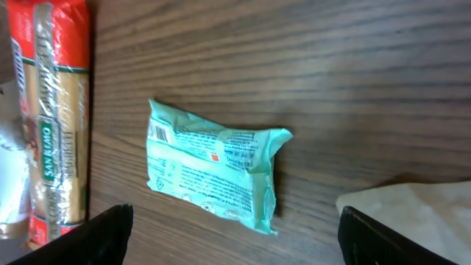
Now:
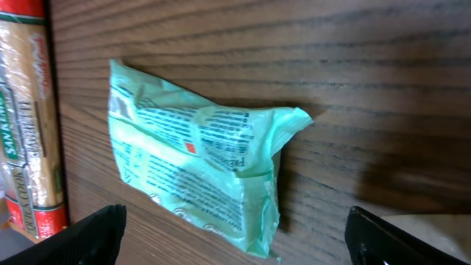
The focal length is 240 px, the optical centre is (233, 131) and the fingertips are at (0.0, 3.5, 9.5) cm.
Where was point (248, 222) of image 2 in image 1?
[255, 205]
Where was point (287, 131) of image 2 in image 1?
[278, 143]
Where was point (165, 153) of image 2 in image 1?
[194, 163]
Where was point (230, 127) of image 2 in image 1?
[243, 142]
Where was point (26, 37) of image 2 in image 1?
[77, 82]
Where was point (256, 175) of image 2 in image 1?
[260, 172]
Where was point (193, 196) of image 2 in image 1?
[216, 192]
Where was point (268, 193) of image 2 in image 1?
[268, 185]
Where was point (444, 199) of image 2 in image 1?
[372, 180]
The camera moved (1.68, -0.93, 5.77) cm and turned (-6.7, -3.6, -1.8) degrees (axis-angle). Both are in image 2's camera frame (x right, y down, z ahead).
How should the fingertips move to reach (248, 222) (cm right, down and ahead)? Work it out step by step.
Same point in image 1: (255, 205)
Lens distortion: small
With the camera's turn undone = (255, 205) rotated by (6.7, 3.6, 1.8) degrees = (268, 176)
Disparity in y = 176 - 222 = -46 px
Pixels from centre = 176 - 131 = 45 px
Depth = (focal length * move down - pixels from centre * move ahead) / disparity = (240 * (-0.93) - 45 * 5.77) / (-46) = (-223.2 - 259.65) / (-46) = -482.85 / (-46) = 10.5 cm
Right of the camera = (x - centre x) * depth / focal length = (248 - 233) * 10.5 / 240 = 0.7 cm
Down from the camera = (y - centre y) * depth / focal length = (222 - 131) * 10.5 / 240 = 4.0 cm
Offset = (right, down, depth) - fingertips = (0.7, 4.0, 10.5) - (0.0, 3.5, 9.5) = (0.7, 0.5, 1.0) cm
Would the fingertips close on that exact spot? maybe
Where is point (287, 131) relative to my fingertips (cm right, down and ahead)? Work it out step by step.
Same point in image 1: (278, 143)
Lens distortion: small
With the camera's turn undone = (278, 143) rotated by (6.7, 3.6, 1.8) degrees = (294, 117)
Disparity in y = 117 - 131 = -14 px
Pixels from centre = 117 - 131 = -14 px
Depth = (focal length * move down - pixels from centre * move ahead) / disparity = (240 * (-0.93) - (-14) * 5.77) / (-14) = (-223.2 - (-80.78)) / (-14) = -142.42 / (-14) = 10.2 cm
Right of the camera = (x - centre x) * depth / focal length = (287 - 233) * 10.2 / 240 = 2.3 cm
Down from the camera = (y - centre y) * depth / focal length = (131 - 131) * 10.2 / 240 = 0.0 cm
Offset = (right, down, depth) - fingertips = (2.3, 0.0, 10.2) - (0.0, 3.5, 9.5) = (2.3, -3.5, 0.7) cm
Would the fingertips close on that exact spot? no
